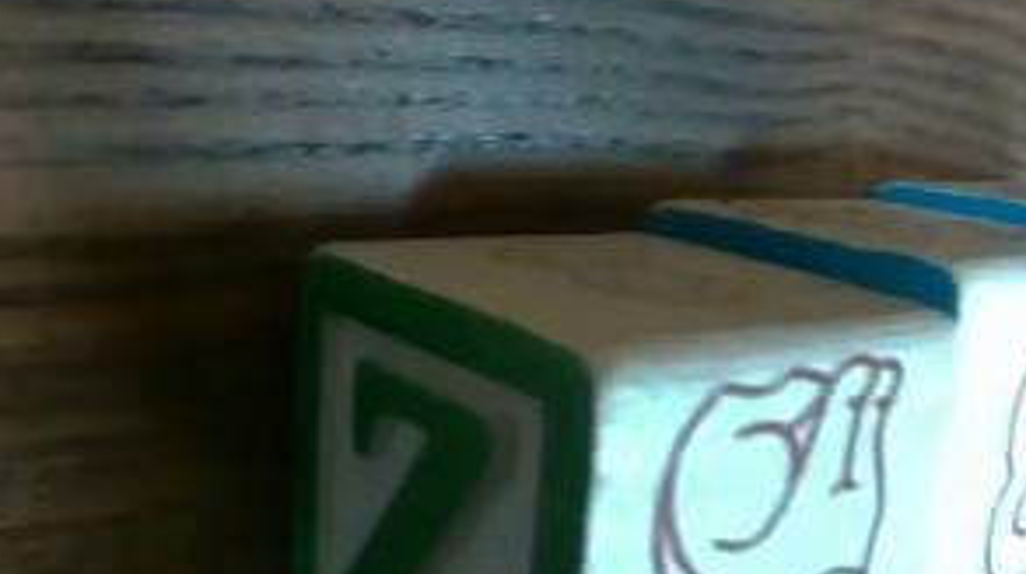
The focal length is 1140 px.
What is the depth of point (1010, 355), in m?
0.07
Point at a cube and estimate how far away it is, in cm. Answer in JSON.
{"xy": [611, 516], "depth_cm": 5.5}
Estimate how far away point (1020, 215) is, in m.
0.09
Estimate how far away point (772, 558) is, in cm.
6.3
